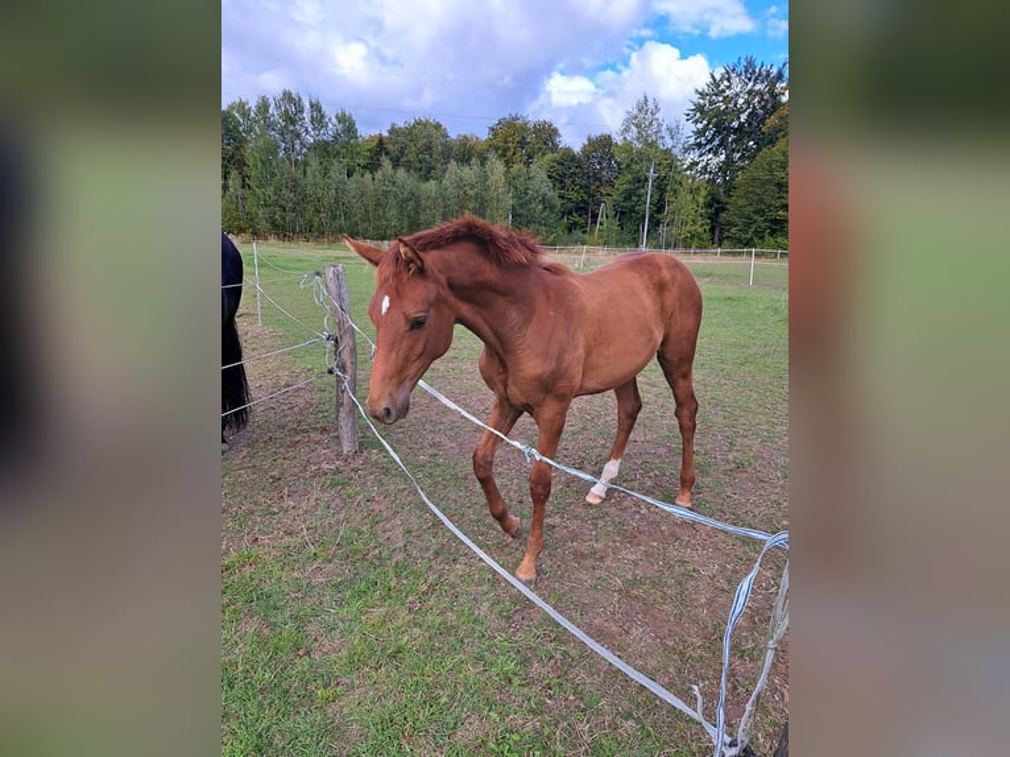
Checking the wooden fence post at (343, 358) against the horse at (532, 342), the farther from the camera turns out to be the wooden fence post.
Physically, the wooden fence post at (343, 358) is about 1.03 metres in length.
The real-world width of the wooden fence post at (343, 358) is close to 0.11 metres.
